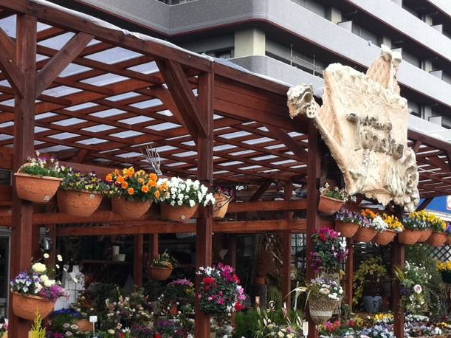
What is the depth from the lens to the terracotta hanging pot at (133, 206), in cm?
637.9
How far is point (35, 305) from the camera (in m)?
5.49
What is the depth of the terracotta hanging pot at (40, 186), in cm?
552.0
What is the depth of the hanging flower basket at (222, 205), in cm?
737.9
